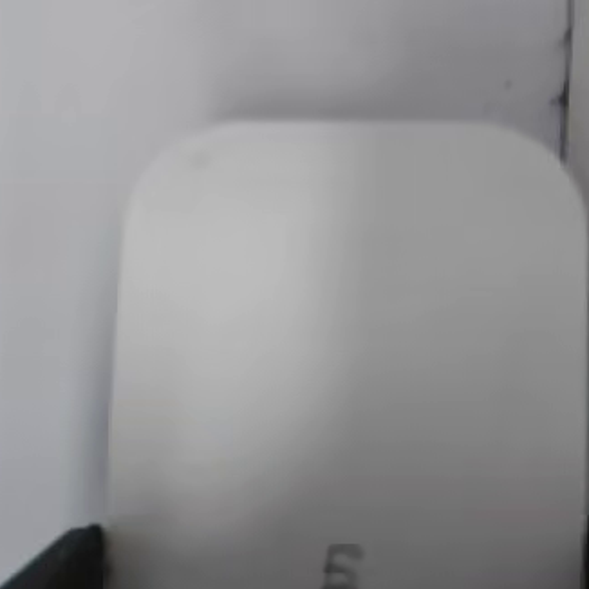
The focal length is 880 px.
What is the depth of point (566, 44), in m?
0.143
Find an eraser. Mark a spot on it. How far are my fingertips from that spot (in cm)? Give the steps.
Where the fingertips would meet: pixel (344, 581), depth ≈ 12.1 cm
Eraser: pixel (351, 411), depth ≈ 11.0 cm
Forward = object depth - fingertip depth = 11.0 - 12.1 = -1.1 cm
Right of the fingertips ≈ 0.1 cm
Down from the fingertips ≈ -2.3 cm
Straight-line distance = √(forward² + right² + down²) = √((-1.1)² + 0.1² + (-2.3)²) = 2.6 cm
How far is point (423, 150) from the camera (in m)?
0.115
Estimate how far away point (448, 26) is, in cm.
14.6
